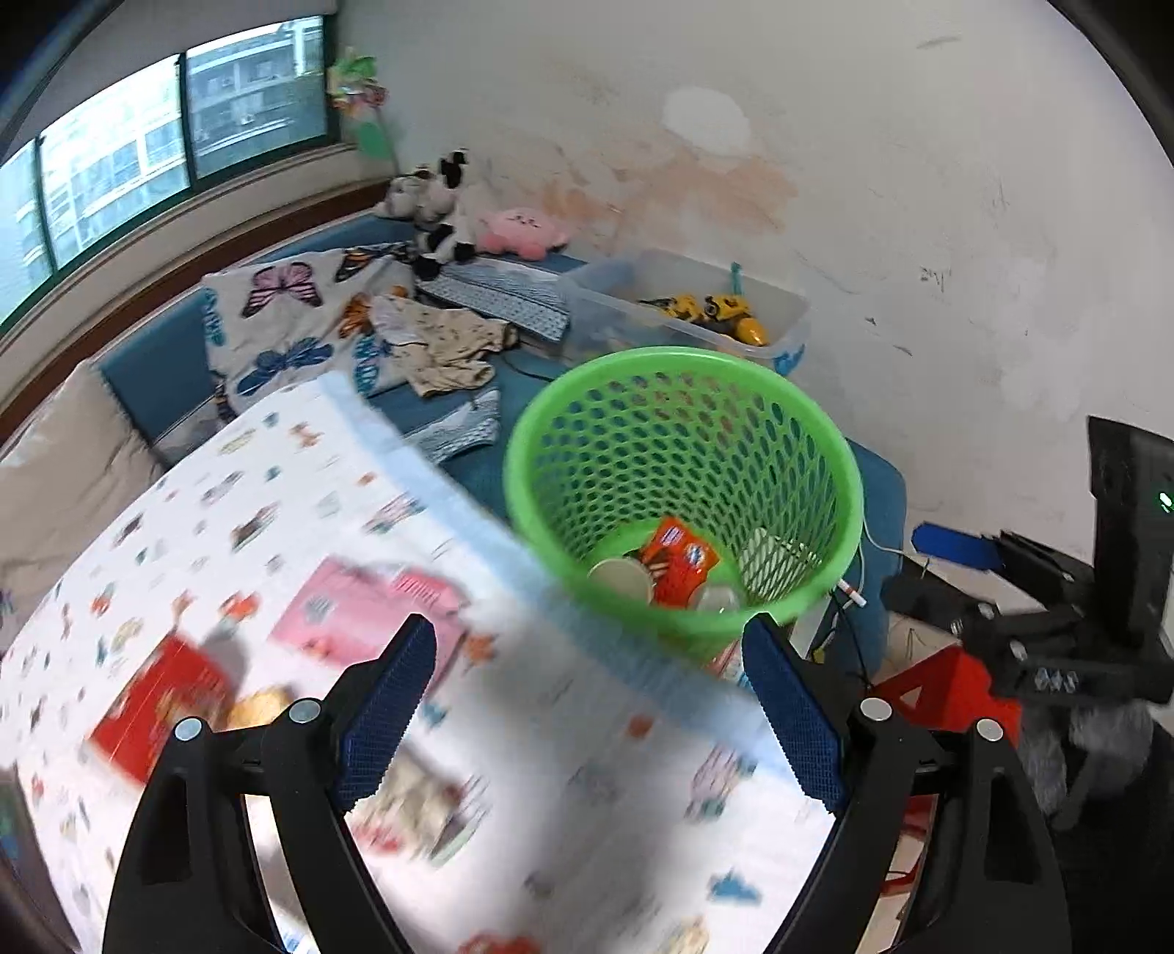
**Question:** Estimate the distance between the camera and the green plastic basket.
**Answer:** 45.0 cm.

